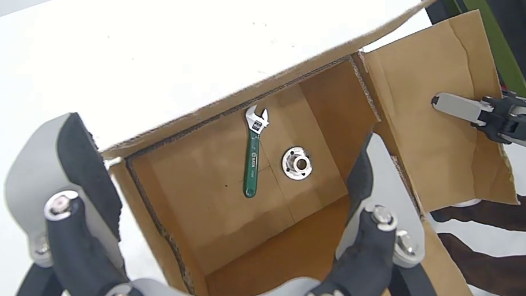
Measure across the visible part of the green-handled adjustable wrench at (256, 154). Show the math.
Physical size ~ 13.2 cm
Edge pixels: (255, 195), (257, 115)
Size in the image = sqrt((257 - 255)**2 + (195 - 115)**2) = 80 px
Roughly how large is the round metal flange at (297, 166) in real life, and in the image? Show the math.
Physical size ~ 5.6 cm
Edge pixels: (289, 150), (303, 179)
Size in the image = sqrt((303 - 289)**2 + (179 - 150)**2) = 32 px
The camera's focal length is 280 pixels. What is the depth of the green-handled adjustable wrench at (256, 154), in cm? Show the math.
Depth = focal length * physical size / size in the image = 280 * 13.2 / 80 = 46.2 cm
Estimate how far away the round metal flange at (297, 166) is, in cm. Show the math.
Depth = focal length * physical size / size in the image = 280 * 5.6 / 32 = 49.0 cm
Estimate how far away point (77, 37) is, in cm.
46.6
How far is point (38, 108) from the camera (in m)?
0.432
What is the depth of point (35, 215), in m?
0.084
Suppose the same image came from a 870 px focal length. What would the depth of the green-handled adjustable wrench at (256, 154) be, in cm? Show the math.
Depth = focal length * physical size / size in the image = 870 * 13.2 / 80 = 143.6 cm
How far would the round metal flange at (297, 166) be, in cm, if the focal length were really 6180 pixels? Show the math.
Depth = focal length * physical size / size in the image = 6180 * 5.6 / 32 = 1081.5 cm
